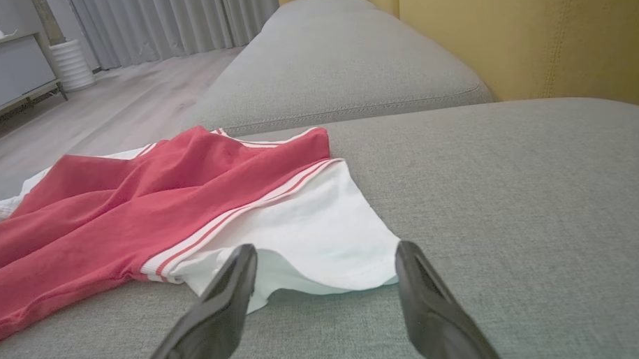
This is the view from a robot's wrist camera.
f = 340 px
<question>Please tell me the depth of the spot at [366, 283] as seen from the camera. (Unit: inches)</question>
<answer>7.0</answer>
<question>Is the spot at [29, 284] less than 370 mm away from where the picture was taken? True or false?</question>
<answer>True.</answer>
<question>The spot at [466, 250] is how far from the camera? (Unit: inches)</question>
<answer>7.5</answer>
